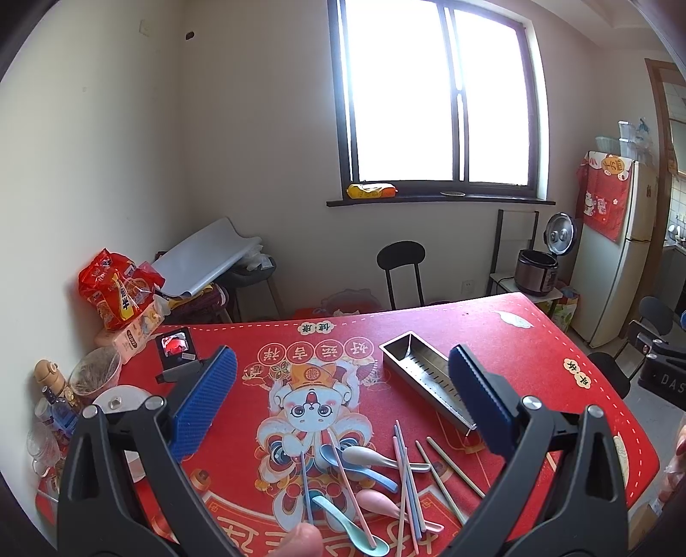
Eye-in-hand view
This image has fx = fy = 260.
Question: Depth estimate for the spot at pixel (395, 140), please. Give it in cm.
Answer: 134.3 centimeters

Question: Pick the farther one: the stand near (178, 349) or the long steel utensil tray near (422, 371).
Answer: The long steel utensil tray

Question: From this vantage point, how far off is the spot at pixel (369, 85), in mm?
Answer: 1182 millimeters

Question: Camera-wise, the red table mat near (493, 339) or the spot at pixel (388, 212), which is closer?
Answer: The red table mat near (493, 339)

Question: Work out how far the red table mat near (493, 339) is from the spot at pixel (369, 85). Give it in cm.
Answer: 137.1 centimeters

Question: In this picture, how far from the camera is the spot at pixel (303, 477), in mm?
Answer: 342 millimeters

